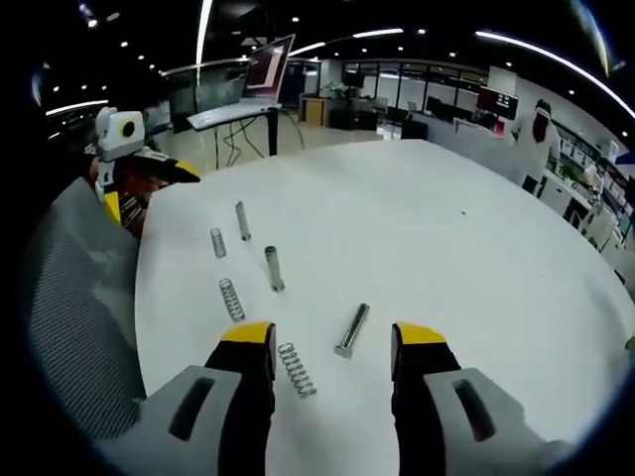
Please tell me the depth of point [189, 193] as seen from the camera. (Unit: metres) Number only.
0.415

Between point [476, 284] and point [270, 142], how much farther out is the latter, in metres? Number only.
0.569

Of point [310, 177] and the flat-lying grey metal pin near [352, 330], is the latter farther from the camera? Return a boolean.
False

